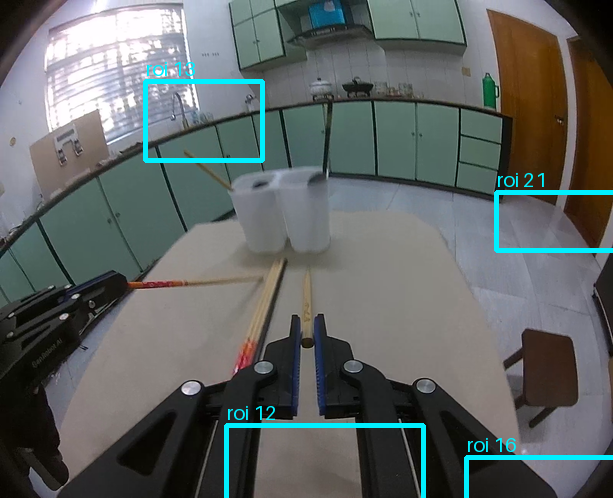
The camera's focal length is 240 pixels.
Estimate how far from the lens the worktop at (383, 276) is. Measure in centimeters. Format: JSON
{"estimate_cm": 30.8}
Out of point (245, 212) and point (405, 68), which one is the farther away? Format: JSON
{"estimate": "point (405, 68)"}
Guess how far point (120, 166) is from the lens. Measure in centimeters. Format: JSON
{"estimate_cm": 93.3}
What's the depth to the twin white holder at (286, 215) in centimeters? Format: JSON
{"estimate_cm": 34.2}
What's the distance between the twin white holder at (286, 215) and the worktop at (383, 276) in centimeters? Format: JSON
{"estimate_cm": 16.5}
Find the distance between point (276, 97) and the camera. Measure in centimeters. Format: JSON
{"estimate_cm": 240.2}
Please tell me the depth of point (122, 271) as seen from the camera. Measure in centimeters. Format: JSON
{"estimate_cm": 109.1}
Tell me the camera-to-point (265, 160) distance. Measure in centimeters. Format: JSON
{"estimate_cm": 198.7}
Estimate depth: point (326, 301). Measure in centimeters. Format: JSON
{"estimate_cm": 28.8}
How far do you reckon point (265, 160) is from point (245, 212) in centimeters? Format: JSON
{"estimate_cm": 187.7}
